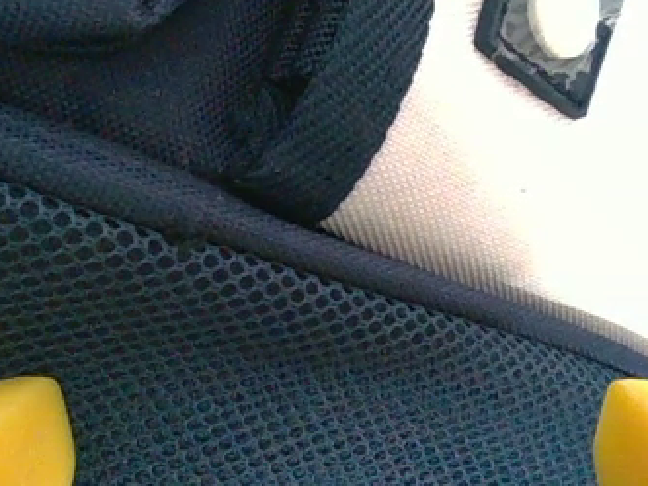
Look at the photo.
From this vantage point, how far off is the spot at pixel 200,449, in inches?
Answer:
Depth: 4.0 inches.
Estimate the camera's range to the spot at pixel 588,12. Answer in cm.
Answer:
About 10.7 centimeters from the camera.
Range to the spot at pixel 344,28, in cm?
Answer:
It's about 9.2 centimeters away.
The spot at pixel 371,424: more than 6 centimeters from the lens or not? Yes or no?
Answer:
yes
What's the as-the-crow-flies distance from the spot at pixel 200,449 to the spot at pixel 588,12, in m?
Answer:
Best guess: 0.080 meters.
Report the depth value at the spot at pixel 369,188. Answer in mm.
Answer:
I'd say 100 millimeters.
